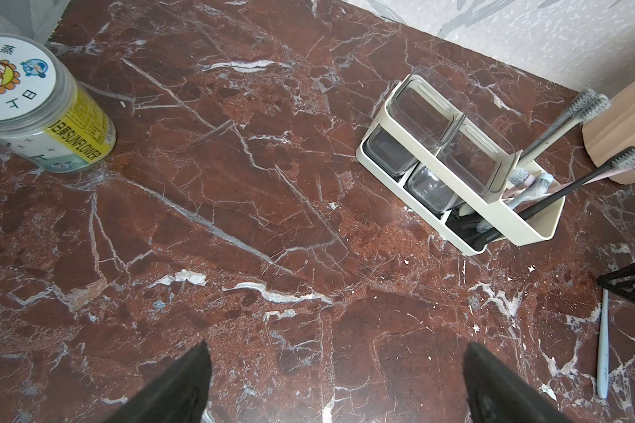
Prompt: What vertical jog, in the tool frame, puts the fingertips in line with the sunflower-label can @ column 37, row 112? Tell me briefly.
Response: That's 6.4 cm up, gripper frame.

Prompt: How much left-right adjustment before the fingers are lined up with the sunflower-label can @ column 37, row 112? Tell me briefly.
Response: Around 24.1 cm to the left.

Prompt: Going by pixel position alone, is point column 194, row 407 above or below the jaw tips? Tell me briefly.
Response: Point column 194, row 407 appears below the jaw tips in the camera image.

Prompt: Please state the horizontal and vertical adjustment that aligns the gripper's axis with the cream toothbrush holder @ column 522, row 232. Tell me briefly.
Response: It's 20.5 cm to the right and 5.5 cm down.

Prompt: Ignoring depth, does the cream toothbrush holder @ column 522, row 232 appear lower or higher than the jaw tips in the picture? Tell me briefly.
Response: In the picture, the cream toothbrush holder @ column 522, row 232 appears higher than the jaw tips.

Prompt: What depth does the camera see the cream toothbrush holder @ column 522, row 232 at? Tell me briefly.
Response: Its depth is about 27.8 cm.

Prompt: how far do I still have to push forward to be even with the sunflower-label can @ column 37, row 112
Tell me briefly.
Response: 15.5 cm along the approach axis.

